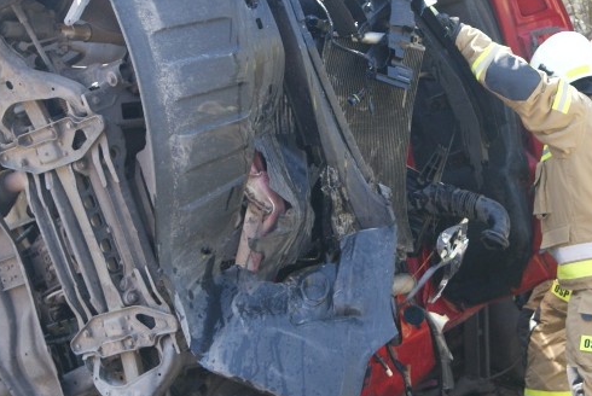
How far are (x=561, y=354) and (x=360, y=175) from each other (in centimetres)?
160

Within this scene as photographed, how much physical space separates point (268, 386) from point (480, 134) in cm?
163

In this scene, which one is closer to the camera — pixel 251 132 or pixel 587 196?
pixel 251 132

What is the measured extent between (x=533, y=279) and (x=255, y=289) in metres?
1.76

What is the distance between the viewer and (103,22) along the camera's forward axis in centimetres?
309

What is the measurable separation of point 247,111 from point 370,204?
0.48 meters

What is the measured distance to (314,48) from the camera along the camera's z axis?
3081 millimetres

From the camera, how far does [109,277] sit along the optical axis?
3.15m

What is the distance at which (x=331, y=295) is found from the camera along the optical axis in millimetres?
2934

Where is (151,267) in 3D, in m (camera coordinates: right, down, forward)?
(-0.40, 0.19, 3.09)

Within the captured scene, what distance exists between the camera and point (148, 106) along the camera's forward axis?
2805mm

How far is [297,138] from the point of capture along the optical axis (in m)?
3.15

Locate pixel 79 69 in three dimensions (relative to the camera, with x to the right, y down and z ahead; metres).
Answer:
(-0.64, -0.38, 3.29)

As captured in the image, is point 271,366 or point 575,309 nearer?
point 271,366

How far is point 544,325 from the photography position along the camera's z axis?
4.43 m

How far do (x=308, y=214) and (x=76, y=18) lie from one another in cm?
82

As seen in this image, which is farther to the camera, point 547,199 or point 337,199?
point 547,199

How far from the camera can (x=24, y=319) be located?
3.45 metres

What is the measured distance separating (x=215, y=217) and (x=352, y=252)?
0.38 meters

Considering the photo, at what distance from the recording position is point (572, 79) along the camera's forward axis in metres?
3.96

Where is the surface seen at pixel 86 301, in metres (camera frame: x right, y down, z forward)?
(-0.60, 0.30, 3.21)
